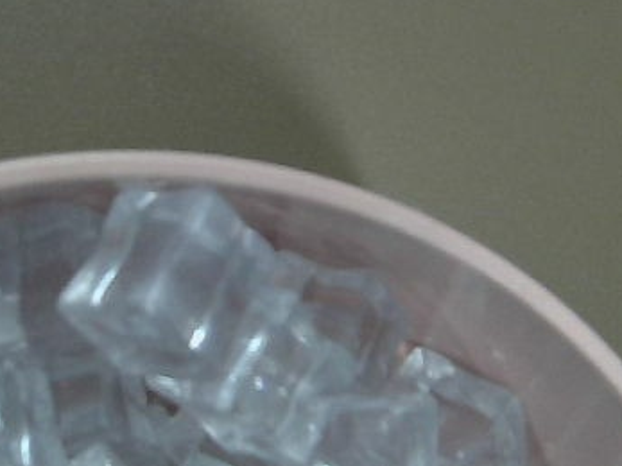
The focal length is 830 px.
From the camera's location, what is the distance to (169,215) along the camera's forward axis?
17.1 cm

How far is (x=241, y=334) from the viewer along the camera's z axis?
0.554ft

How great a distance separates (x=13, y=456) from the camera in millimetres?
151

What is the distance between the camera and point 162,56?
202 mm

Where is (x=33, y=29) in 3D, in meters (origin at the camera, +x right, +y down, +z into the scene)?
(-0.067, -0.049, 0.194)

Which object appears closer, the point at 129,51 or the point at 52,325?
the point at 52,325

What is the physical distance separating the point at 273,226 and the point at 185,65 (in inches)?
1.81

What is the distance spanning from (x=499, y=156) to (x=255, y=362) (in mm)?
97

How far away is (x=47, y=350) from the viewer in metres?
0.159

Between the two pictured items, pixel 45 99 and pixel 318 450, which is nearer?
pixel 318 450

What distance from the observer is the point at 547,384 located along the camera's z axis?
0.676 feet

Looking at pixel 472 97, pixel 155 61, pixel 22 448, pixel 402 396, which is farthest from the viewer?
pixel 472 97

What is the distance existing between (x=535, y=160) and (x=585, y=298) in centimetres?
4.2

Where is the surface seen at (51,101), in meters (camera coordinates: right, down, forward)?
(-0.063, -0.032, 0.197)

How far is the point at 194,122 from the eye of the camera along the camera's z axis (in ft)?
0.677

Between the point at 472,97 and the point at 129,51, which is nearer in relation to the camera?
the point at 129,51

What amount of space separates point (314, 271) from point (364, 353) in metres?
0.021

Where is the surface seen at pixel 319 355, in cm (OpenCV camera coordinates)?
(0.2, 2.6, 17.5)

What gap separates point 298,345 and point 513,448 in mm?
55

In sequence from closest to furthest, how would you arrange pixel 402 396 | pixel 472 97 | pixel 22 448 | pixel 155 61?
1. pixel 22 448
2. pixel 402 396
3. pixel 155 61
4. pixel 472 97

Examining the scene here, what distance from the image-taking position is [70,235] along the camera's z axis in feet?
0.555

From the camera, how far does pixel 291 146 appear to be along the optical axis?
213 millimetres

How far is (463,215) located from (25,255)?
11.7cm
